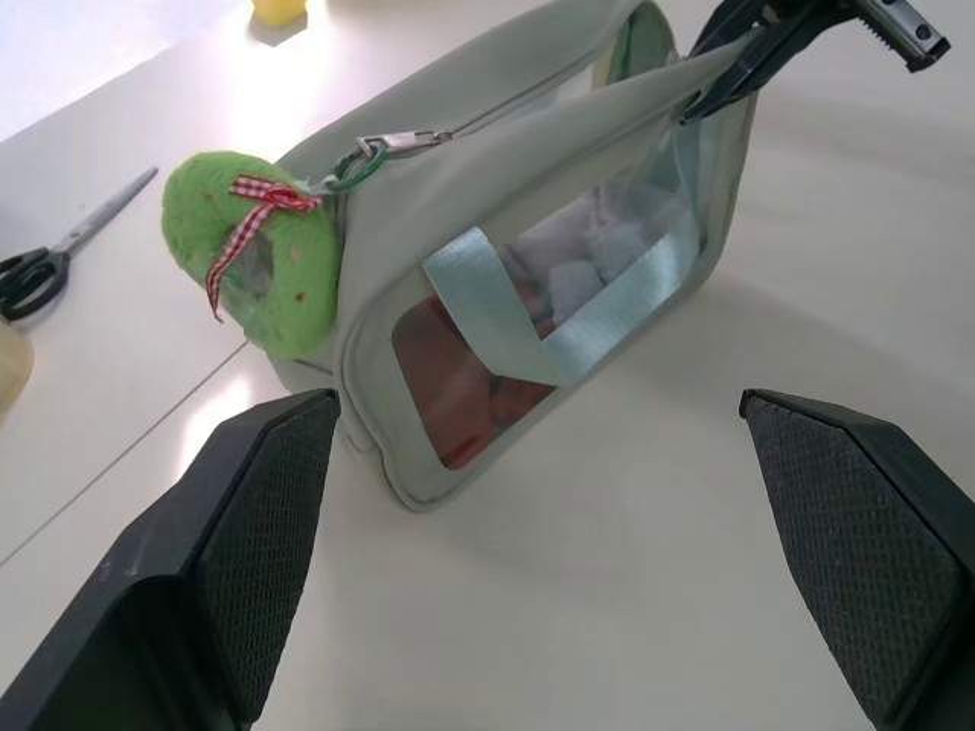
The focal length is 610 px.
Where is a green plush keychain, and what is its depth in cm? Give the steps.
Pixel: (246, 232)
Edges: (195, 156), (325, 337)
Apparent size = √((325 − 195)² + (337 − 156)²) = 223 px
True size ≈ 7.3 cm
Distance from the camera = focal length × true size ÷ apparent size = 610 × 7.3 ÷ 223 = 20.0 cm
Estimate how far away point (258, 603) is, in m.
0.069
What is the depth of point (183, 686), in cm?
6.0
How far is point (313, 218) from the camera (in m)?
0.200
